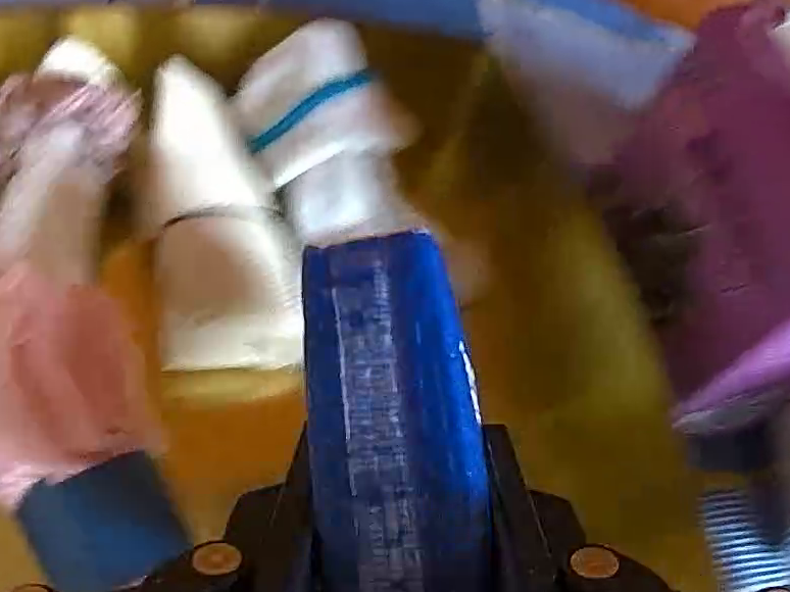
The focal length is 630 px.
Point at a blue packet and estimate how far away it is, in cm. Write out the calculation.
Position in the image: (397, 473)
Opposite edges: (308, 469), (485, 454)
Apparent size = √((485 - 308)² + (469 - 454)²) = 178 px
True size ≈ 2.7 cm
Depth = focal length × true size / apparent size = 630 × 2.7 / 178 = 9.6 cm
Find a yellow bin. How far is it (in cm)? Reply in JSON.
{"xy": [509, 197], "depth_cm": 23.9}
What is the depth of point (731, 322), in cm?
16.2
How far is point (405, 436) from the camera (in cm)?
9.3
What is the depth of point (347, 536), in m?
0.085
